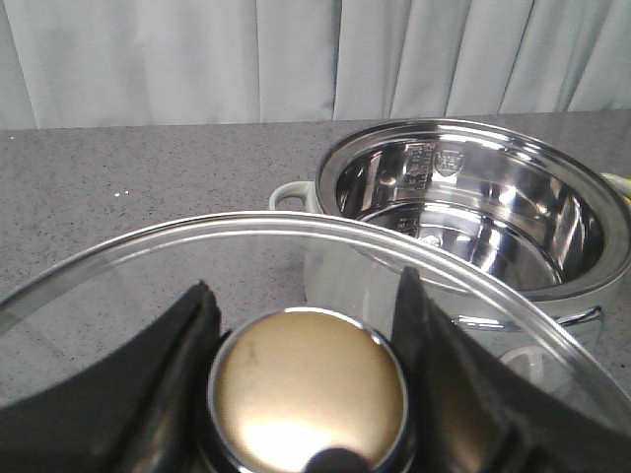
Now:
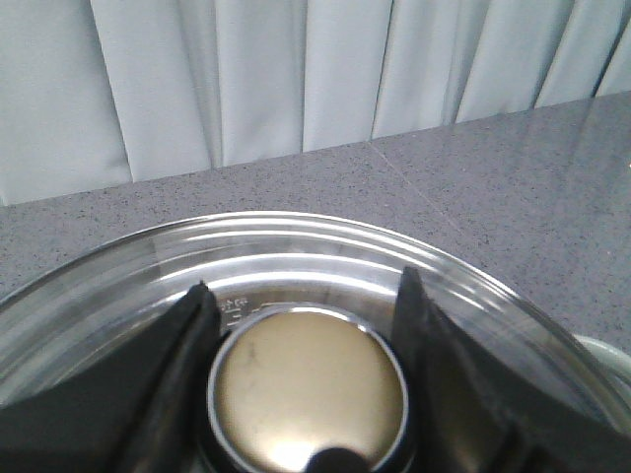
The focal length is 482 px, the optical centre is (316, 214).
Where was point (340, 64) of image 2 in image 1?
[484, 55]
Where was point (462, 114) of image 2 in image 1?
[574, 105]
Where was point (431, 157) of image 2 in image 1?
[543, 129]
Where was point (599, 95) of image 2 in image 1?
out of view
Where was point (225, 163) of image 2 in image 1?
[392, 116]
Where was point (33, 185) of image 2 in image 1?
[278, 113]
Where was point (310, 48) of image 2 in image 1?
[465, 42]
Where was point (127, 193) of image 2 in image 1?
[330, 126]
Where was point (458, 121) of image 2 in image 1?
[569, 110]
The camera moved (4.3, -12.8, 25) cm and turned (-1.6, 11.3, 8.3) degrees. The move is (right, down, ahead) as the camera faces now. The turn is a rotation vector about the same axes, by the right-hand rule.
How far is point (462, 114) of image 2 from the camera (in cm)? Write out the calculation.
Same point in image 1: (574, 105)
Lens distortion: small
Corrected for the turn = (574, 105) rotated by (1.6, -11.3, -8.3) degrees = (446, 73)
Disparity in y = 73 - 114 = -41 px
Pixels from centre = 73 - 214 = -141 px
Depth = (focal length · move down - pixels from centre · move ahead) / disparity = (482 · (-12.8) - (-141) · 25) / (-41) = (-6169.6 - (-3525)) / (-41) = -2644.6 / (-41) = 64.5 cm
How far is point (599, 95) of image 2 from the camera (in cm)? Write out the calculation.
Same point in image 1: out of view, so can't triangulate
Estimated depth ≈ 73.3 cm
